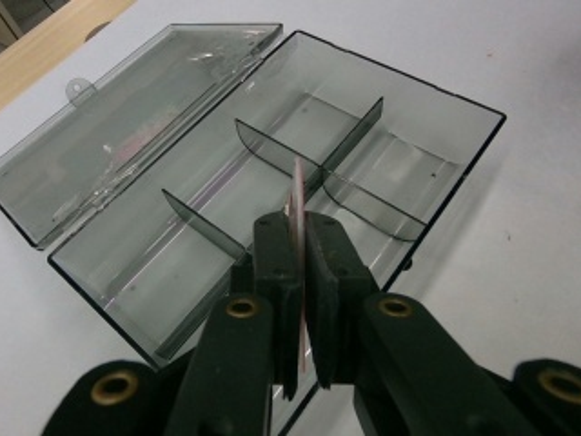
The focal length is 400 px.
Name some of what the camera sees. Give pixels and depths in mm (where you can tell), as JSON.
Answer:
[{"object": "open compartment box", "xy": [384, 164], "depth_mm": 235}, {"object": "thin plate", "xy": [296, 195]}]

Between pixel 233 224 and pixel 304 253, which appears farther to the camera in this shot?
pixel 233 224

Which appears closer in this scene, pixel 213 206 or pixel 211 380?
pixel 211 380

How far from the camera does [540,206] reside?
0.217 m

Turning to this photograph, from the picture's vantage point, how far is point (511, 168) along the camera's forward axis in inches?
9.03

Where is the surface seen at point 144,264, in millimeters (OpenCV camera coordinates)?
(-80, 25, 209)

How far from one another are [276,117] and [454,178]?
11.3 cm

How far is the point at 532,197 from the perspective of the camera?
0.220 meters

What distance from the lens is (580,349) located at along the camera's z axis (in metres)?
0.181

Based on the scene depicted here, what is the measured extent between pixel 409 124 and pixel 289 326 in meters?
0.188

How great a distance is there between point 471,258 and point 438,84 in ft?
0.405

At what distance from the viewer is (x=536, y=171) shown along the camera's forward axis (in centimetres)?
22.8

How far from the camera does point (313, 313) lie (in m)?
0.087

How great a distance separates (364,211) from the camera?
0.211 metres

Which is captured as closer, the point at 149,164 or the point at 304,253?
the point at 304,253

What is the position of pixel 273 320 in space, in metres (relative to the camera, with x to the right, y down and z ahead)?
(-0.003, 0.018, 0.070)

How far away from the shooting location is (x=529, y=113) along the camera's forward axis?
0.814 feet

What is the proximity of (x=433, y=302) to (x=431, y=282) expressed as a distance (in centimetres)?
1.0
